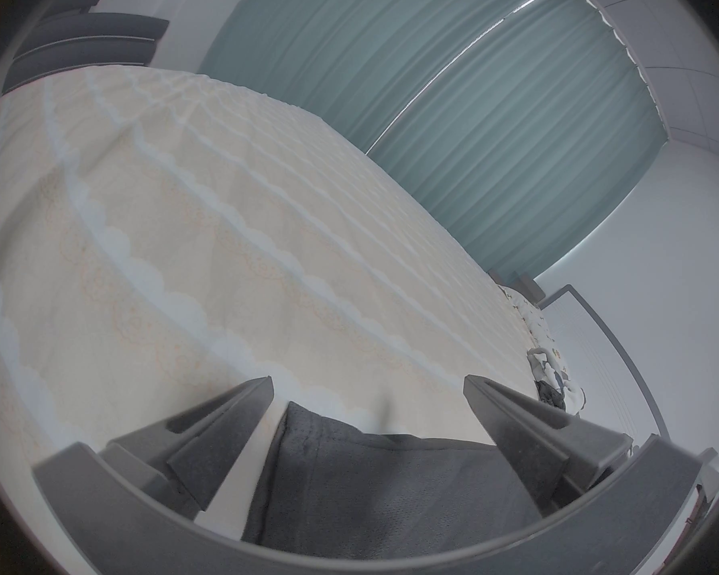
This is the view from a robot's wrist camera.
**Now find how far the spot at pixel (x=313, y=330) is from the spot at pixel (x=358, y=120). (in mm)**
1485

**Looking at this photo, is the spot at pixel (x=542, y=293) farther from the camera than the spot at pixel (x=245, y=214)? True or false?**
True.

**Depth-wise, which is further back, the spot at pixel (x=313, y=330) or the spot at pixel (x=549, y=198)?**
spot at pixel (x=549, y=198)

**how far apart the spot at pixel (x=549, y=198) and the spot at pixel (x=542, y=293)
(in mm)**
743

**The spot at pixel (x=400, y=93) — depth, in mm?**
977

**From the camera's point of view, how much farther is the spot at pixel (x=358, y=120) than the spot at pixel (x=288, y=454), in mm?**
1045

